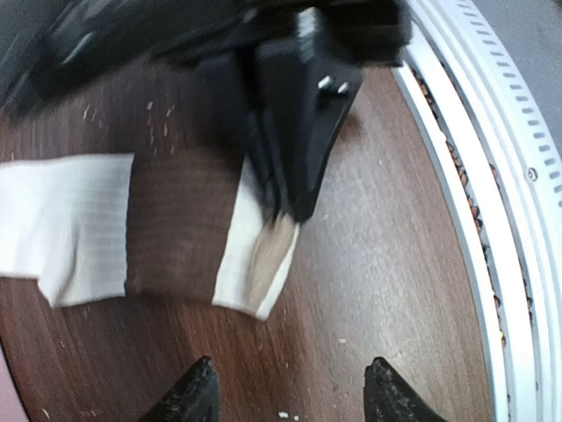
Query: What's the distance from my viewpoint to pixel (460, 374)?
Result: 14.0 cm
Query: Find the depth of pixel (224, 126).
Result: 15.8 cm
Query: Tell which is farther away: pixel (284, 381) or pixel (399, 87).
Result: pixel (399, 87)
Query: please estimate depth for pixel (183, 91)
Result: 16.1 cm
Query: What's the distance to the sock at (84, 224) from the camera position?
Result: 14.4 cm
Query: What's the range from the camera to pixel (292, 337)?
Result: 14.1 cm
